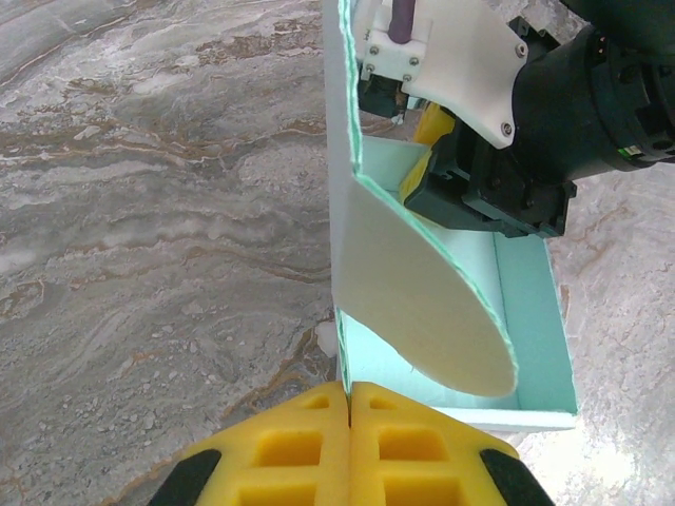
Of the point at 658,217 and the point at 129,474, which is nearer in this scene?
the point at 129,474

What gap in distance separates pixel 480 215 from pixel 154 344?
180mm

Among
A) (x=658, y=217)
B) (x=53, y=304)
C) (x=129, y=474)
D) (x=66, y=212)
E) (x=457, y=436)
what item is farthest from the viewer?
(x=658, y=217)

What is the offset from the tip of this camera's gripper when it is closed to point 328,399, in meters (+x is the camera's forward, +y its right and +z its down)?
(-0.011, -0.004, -0.006)

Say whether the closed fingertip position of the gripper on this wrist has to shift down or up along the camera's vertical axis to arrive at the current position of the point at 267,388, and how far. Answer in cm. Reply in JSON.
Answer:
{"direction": "down", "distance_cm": 3.3}

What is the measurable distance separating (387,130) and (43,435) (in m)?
0.27

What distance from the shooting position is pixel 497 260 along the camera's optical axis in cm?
25.0

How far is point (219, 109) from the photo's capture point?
291 mm

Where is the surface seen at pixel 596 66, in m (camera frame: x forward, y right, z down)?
(0.148, 0.092, -0.067)

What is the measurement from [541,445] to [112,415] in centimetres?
21.3

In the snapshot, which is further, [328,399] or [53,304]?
[53,304]

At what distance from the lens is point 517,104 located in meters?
0.17

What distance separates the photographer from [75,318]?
20.8 centimetres

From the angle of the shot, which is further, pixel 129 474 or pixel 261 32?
pixel 261 32

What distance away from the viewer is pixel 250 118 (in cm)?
29.1

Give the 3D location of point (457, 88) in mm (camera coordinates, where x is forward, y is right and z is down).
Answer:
(160, 45, -65)

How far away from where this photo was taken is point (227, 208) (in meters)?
0.25

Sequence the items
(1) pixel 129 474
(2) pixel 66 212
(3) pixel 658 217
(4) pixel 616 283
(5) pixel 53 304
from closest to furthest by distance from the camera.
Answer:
1. (1) pixel 129 474
2. (5) pixel 53 304
3. (2) pixel 66 212
4. (4) pixel 616 283
5. (3) pixel 658 217

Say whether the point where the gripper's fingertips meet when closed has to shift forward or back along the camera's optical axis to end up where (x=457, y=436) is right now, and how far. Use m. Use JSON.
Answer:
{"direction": "back", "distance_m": 0.027}

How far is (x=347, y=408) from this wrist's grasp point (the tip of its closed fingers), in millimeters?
17

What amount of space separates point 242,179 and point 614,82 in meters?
0.20

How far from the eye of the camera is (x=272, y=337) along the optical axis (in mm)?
219

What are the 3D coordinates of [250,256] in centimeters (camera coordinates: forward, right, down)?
(24.0, -5.3, 0.2)

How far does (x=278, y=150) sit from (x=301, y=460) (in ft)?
0.78

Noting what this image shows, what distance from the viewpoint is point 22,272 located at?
216mm

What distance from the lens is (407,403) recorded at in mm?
79

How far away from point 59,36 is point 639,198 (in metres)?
0.45
